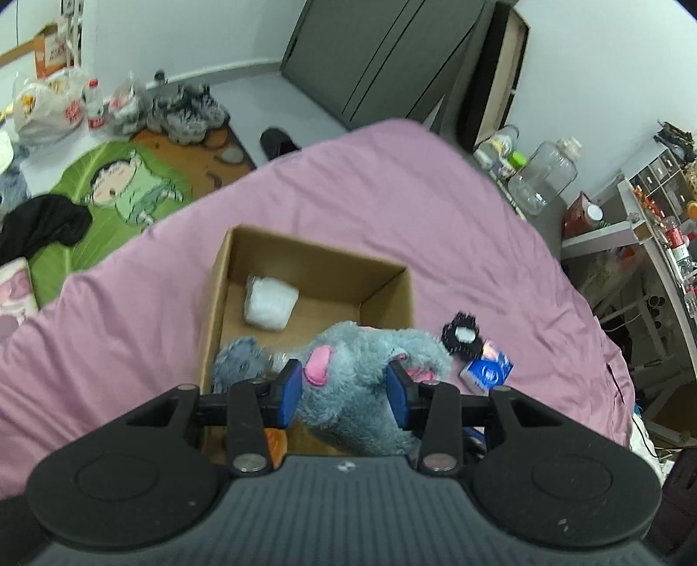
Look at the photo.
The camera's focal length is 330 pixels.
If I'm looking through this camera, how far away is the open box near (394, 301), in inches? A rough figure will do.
I'd estimate 11 in.
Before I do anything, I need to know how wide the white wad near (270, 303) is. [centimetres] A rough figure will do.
My estimate is 4 cm.
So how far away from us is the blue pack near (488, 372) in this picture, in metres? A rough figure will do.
Its depth is about 0.35 m.
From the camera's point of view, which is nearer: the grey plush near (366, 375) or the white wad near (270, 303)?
the grey plush
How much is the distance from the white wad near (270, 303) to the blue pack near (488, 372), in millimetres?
Looks like 257 mm.
